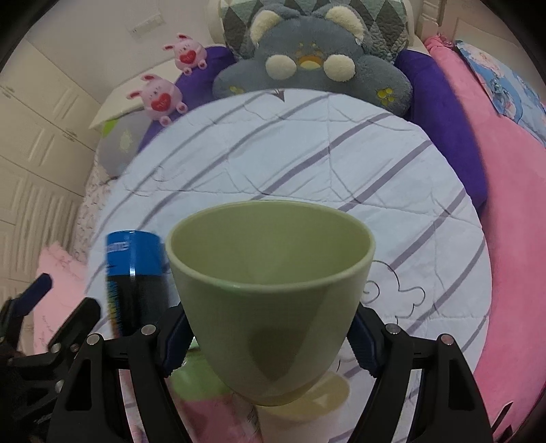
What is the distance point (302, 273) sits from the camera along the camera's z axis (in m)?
0.117

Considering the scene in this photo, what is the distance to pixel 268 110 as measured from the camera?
0.227 m

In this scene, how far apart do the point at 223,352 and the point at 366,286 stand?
13.8cm

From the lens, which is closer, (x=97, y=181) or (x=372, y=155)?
(x=372, y=155)

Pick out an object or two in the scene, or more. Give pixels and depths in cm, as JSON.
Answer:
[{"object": "green cup", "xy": [269, 300], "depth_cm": 5.3}]

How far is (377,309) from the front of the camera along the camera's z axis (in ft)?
0.516

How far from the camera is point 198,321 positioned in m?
0.069

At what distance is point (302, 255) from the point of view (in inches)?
4.54

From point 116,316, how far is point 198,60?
0.745 m

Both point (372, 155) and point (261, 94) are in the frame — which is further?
point (261, 94)

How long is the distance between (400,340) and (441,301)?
138 mm

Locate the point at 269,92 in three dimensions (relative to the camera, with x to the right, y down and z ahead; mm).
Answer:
(0, -189, 236)

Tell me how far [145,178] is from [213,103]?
5.68 inches

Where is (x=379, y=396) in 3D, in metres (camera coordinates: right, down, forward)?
(0.032, 0.048, 0.041)

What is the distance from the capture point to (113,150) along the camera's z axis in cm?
77.6

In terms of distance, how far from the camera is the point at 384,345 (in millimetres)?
65

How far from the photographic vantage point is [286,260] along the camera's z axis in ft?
0.391

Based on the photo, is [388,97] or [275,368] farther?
[388,97]
